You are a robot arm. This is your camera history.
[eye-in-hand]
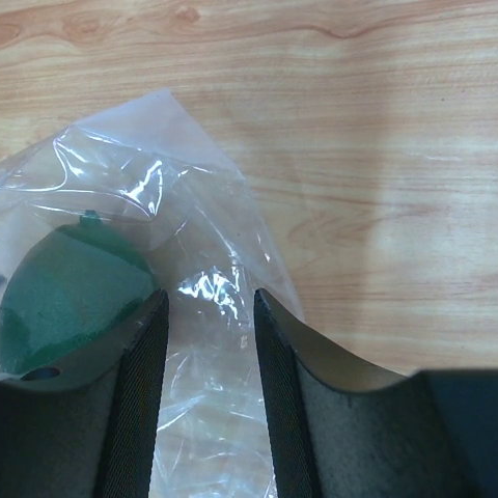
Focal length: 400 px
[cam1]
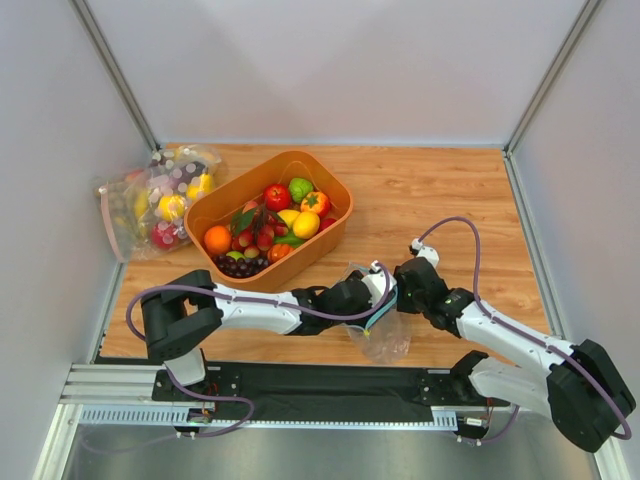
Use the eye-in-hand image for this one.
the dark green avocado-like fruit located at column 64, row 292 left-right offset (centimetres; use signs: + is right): -5.1
